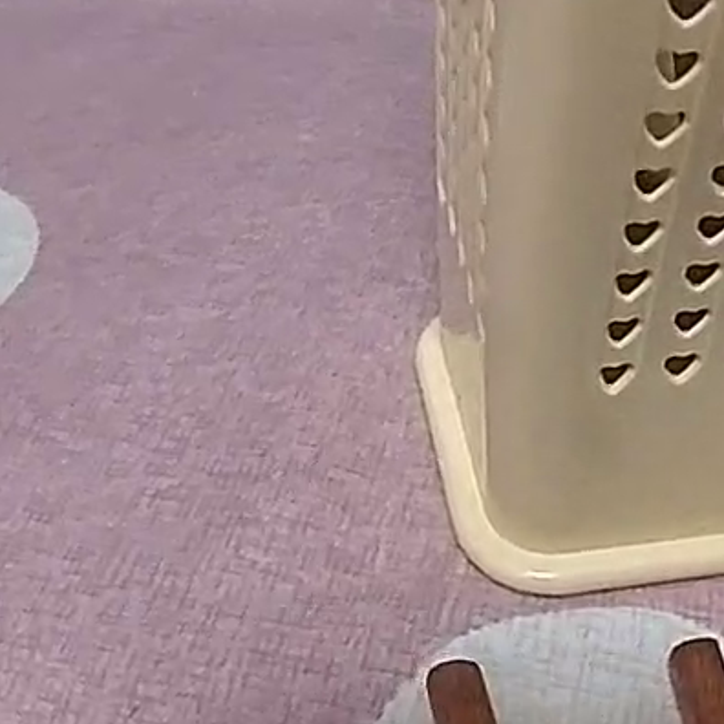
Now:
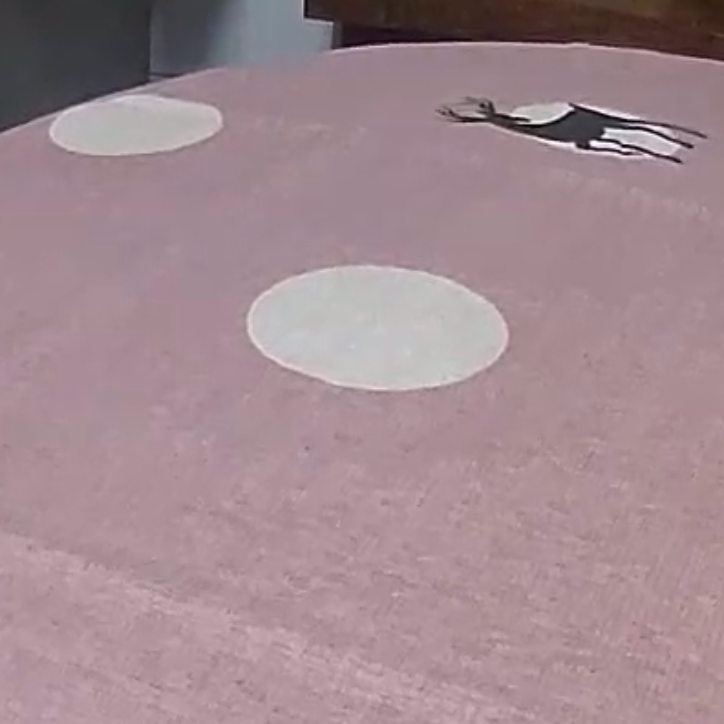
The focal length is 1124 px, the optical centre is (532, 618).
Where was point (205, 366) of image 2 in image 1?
out of view
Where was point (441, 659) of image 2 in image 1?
out of view
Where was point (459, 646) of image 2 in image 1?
out of view
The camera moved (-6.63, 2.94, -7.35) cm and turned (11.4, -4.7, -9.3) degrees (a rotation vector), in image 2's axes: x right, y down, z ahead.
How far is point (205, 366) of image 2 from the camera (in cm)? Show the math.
Match in image 1: out of view, so can't triangulate
Depth by eye ≈ 26.7 cm
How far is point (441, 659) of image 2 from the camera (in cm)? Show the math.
Match in image 1: out of view, so can't triangulate
Depth by eye ≈ 20.3 cm
